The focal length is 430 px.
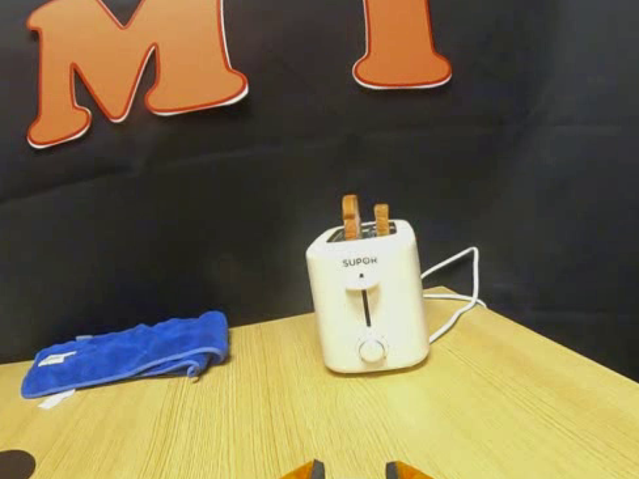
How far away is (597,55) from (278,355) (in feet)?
2.477

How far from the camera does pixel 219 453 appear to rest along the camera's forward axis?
1.063 ft

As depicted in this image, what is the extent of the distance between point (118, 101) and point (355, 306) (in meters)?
0.513

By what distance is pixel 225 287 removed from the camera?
0.688 meters

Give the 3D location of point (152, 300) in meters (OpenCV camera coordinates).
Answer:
(-0.287, 0.112, 0.672)

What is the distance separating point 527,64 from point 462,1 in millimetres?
175

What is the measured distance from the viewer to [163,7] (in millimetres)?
560

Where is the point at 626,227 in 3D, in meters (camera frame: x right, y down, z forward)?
(0.498, -0.038, 0.556)

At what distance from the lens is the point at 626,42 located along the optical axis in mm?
491

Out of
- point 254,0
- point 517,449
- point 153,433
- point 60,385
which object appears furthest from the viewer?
point 254,0

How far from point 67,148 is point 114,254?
218 mm

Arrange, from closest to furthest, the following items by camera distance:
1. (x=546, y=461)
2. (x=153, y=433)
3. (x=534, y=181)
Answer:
(x=546, y=461) < (x=153, y=433) < (x=534, y=181)

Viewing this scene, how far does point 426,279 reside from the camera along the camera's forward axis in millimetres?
738

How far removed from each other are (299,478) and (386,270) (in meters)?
0.322

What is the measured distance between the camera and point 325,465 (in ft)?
0.946

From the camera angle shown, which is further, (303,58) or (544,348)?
(303,58)

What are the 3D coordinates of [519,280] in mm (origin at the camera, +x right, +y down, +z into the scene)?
(367, 80, 708)

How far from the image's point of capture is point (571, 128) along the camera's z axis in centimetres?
60.1

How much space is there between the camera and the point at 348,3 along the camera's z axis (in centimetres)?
60.3

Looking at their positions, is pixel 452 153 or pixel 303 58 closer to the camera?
pixel 303 58

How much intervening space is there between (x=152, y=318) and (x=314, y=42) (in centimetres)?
58.8

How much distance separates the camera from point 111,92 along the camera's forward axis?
0.580m

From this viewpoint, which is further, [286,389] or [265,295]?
[265,295]
